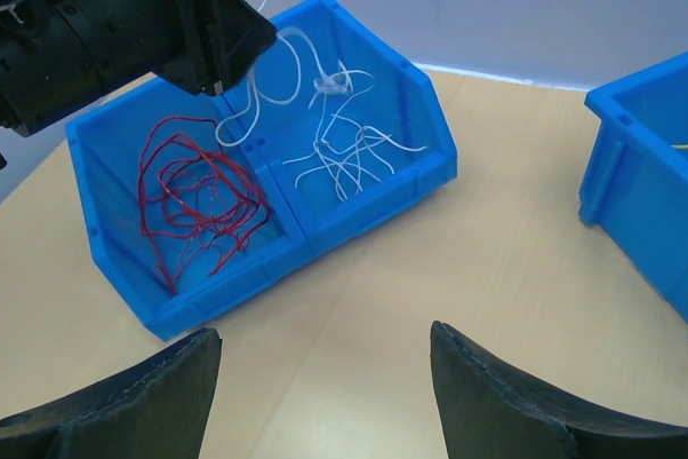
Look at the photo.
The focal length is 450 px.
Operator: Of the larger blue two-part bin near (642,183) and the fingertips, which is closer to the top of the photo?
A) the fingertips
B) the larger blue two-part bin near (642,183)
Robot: B) the larger blue two-part bin near (642,183)
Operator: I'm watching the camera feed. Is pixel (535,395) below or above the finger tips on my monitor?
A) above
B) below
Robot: B) below
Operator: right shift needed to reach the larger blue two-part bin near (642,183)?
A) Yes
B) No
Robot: A) Yes
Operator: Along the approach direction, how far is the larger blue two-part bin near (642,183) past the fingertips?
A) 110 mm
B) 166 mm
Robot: B) 166 mm
